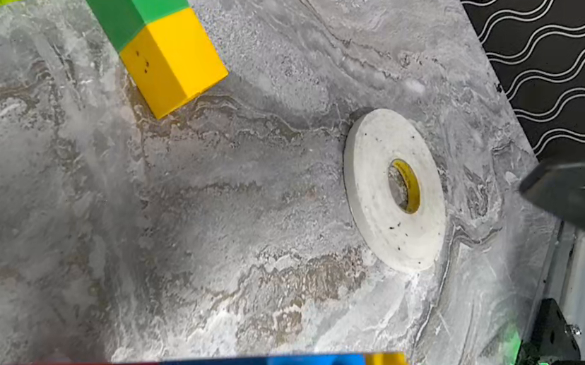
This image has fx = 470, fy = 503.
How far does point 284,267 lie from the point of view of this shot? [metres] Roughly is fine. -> about 0.28 m
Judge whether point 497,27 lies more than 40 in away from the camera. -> no
